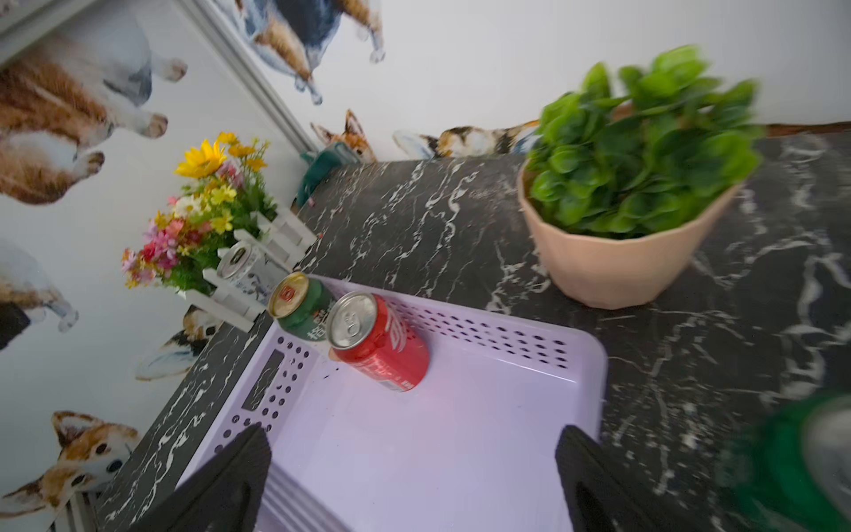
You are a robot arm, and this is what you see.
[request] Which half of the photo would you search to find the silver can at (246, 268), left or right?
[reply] Left.
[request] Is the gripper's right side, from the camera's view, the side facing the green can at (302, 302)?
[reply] No.
